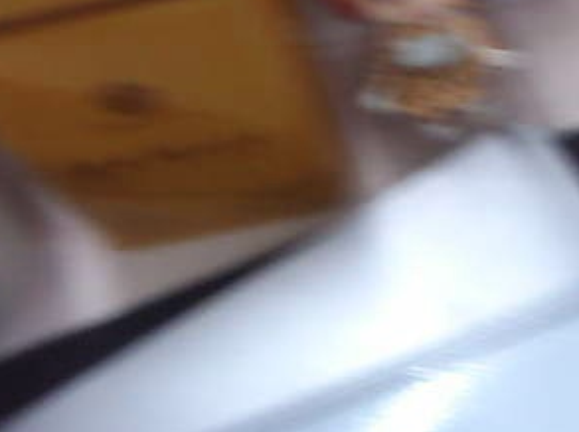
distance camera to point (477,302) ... 24.9 cm
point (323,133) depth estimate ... 27.4 cm
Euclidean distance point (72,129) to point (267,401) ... 8.9 cm
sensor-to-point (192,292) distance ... 29.9 cm
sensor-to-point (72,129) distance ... 24.9 cm
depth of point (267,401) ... 25.1 cm
